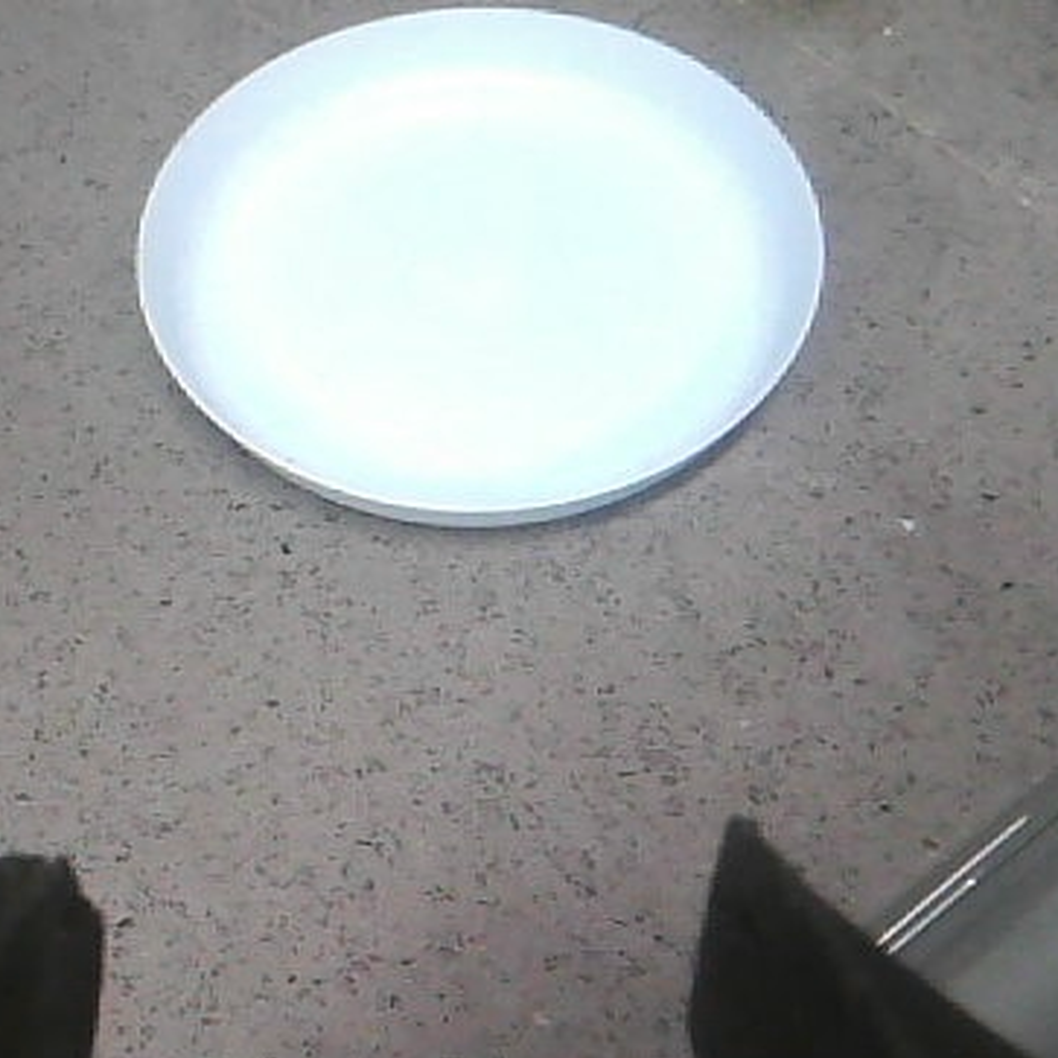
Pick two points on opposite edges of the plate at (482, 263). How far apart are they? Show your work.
Actual size ≈ 18.1 cm
Edge pixels: (138, 266), (820, 266)
Apparent size = 820 − 138 = 682 px
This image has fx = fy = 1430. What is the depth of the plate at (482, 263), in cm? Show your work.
Depth = focal length × actual size ÷ apparent size = 1430 × 18.1 ÷ 682 = 38.0 cm
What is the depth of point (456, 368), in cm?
38.3
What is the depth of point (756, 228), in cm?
39.6
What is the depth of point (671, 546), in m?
0.36
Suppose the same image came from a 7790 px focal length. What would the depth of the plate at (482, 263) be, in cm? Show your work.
Depth = focal length × actual size ÷ apparent size = 7790 × 18.1 ÷ 682 = 206.7 cm
